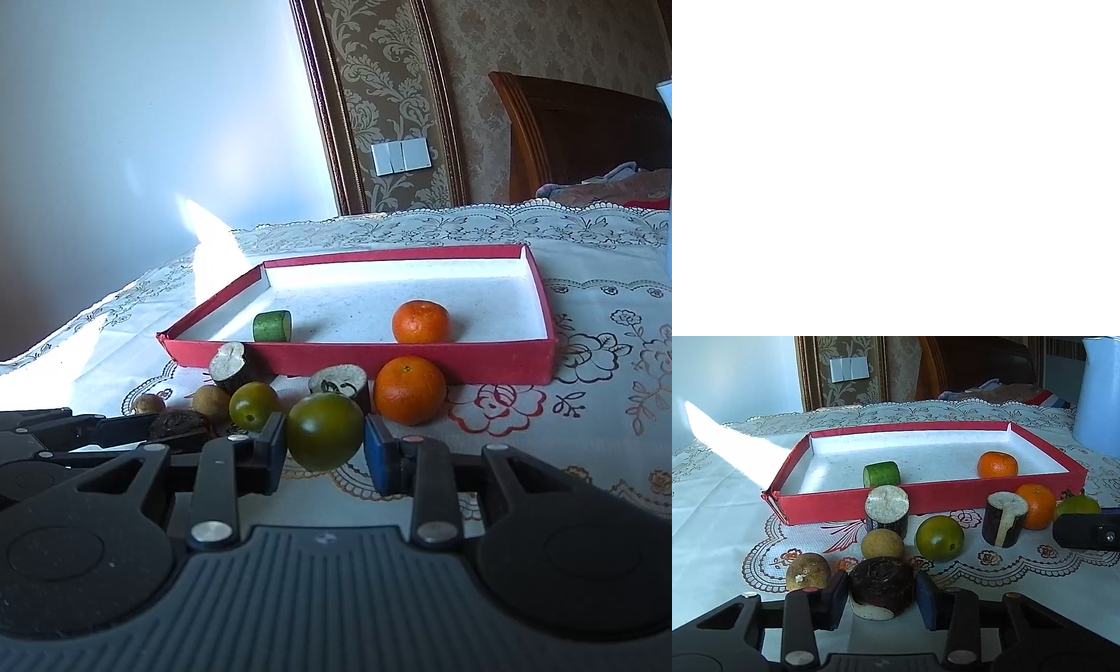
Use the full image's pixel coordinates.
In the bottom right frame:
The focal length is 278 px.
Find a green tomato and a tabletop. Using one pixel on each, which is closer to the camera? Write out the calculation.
Green tomato: pixel (939, 539), depth ≈ 18.1 cm
Tabletop: pixel (682, 523), depth ≈ 25.1 cm
Depths: 18.1 < 25.1
Answer: green tomato
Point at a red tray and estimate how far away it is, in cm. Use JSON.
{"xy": [847, 507], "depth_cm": 22.7}
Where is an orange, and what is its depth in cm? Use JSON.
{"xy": [997, 464], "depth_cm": 26.0}
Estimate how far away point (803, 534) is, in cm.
22.8
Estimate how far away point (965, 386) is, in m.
1.34
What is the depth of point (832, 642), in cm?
14.0
